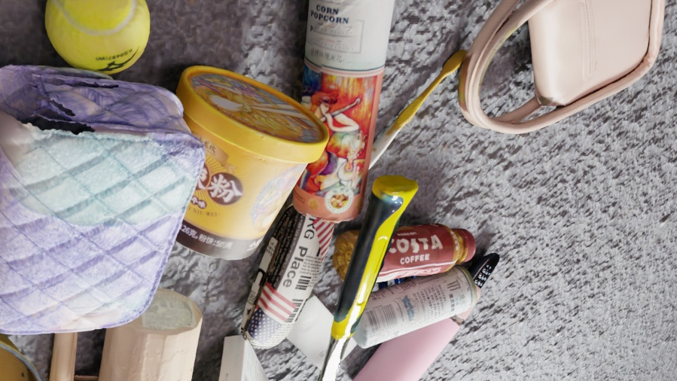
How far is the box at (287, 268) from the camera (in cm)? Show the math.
Endpoints: (312, 216), (256, 349)
True size ≈ 14.5 cm
Size in the image = √((312 − 256)² + (349 − 216)²) = 144 px
Focal length ≈ 690 px
Distance from the camera = focal length × true size / size in the image = 690 × 14.5 / 144 = 69.5 cm
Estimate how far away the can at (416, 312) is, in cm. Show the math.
Endpoints: (353, 335), (478, 290)
True size ≈ 15.5 cm
Size in the image = √((478 − 353)² + (335 − 290)²) = 133 px
Distance from the camera = focal length × true size / size in the image = 690 × 15.5 / 133 = 80.4 cm
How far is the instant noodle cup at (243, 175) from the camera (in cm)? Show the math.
Endpoints: (227, 70), (228, 260)
True size ≈ 14.9 cm
Size in the image = √((228 − 227)² + (260 − 70)²) = 190 px
Distance from the camera = focal length × true size / size in the image = 690 × 14.9 / 190 = 54.1 cm
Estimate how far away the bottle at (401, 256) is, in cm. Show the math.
Endpoints: (333, 258), (475, 247)
True size ≈ 15.7 cm
Size in the image = √((475 − 333)² + (258 − 247)²) = 142 px
Distance from the camera = focal length × true size / size in the image = 690 × 15.7 / 142 = 76.3 cm
